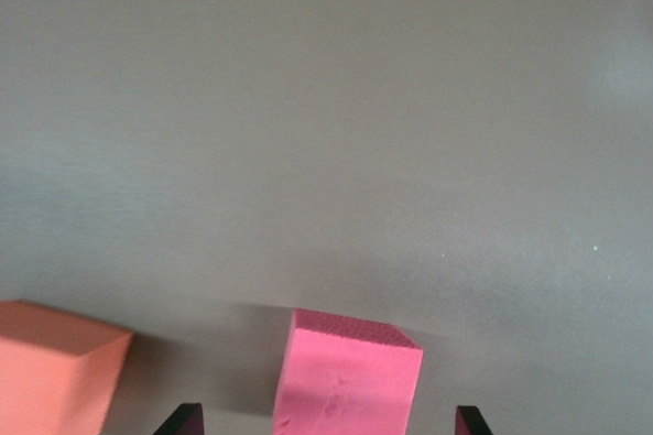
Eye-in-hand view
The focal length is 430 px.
Compared with the left side of the image, does the right side show more or less of the orange block at (50, 379)?
less
If you stood in front of the camera, facing it, which way, right or left, would you turn your head to look straight at the orange block at (50, 379)?
right
